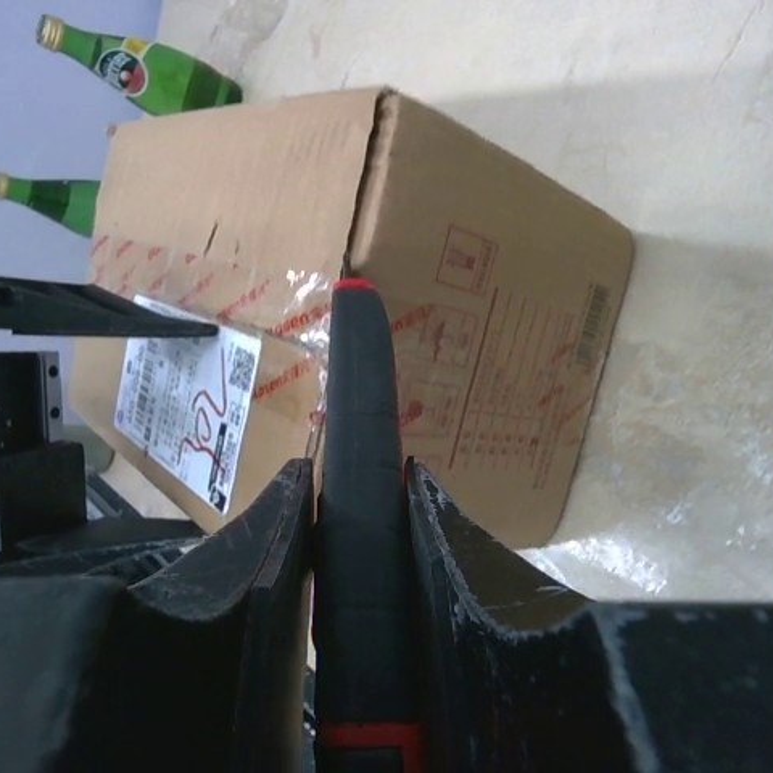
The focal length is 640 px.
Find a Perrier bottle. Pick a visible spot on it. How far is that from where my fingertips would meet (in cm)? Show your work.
Where the fingertips would meet: pixel (359, 472), depth: about 14.9 cm
Perrier bottle: pixel (161, 79), depth: about 58.8 cm
Forward = object depth - fingertip depth = 58.8 - 14.9 = 43.9 cm
Right of the fingertips: about -18.9 cm
Down from the fingertips: about -31.5 cm
Total distance = sqrt(forward^2 + right^2 + down^2) = sqrt(43.9^2 + (-18.9)^2 + (-31.5)^2) = 57.2 cm
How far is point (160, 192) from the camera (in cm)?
32.7
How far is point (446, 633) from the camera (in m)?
0.08
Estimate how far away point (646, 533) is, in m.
0.32
